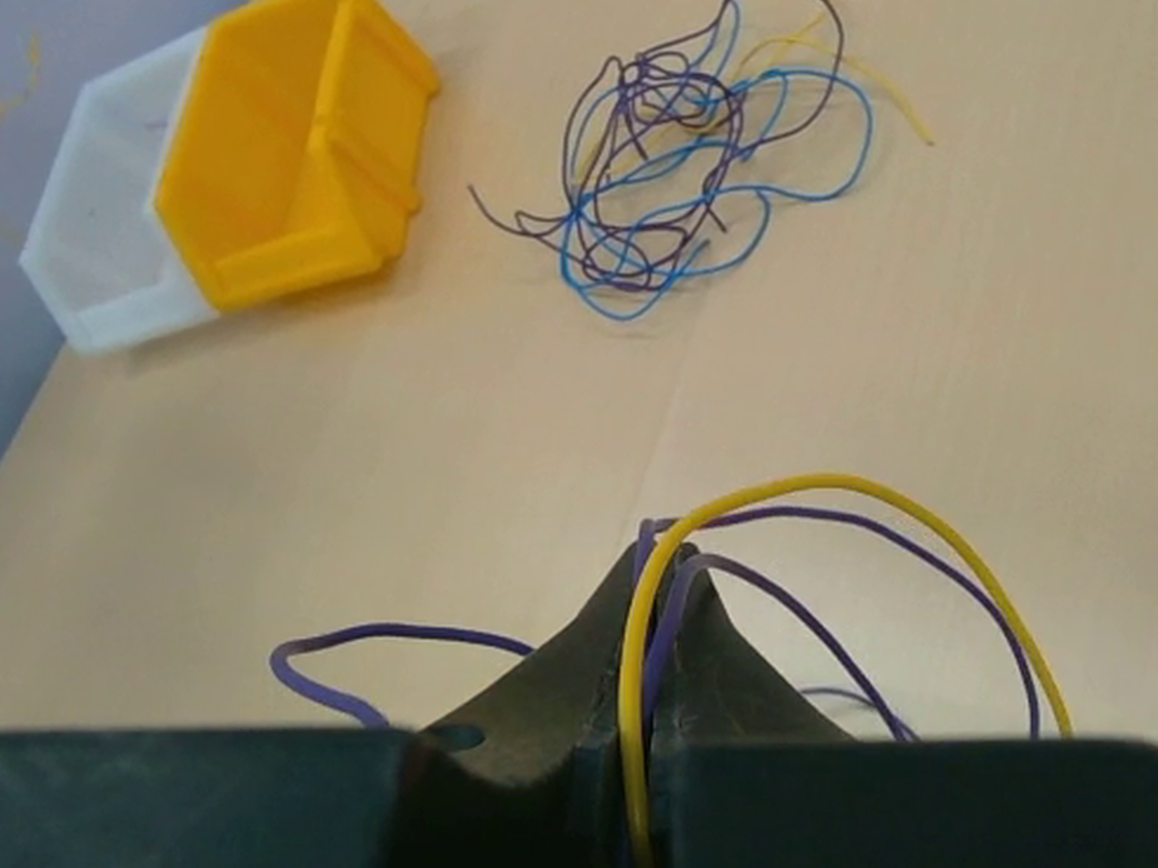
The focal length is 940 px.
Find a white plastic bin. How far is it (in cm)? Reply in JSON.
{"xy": [102, 260], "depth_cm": 58.3}
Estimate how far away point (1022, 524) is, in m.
0.317
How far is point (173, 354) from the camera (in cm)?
57.9
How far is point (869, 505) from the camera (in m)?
0.343
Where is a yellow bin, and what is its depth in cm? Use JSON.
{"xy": [284, 196], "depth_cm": 57.5}
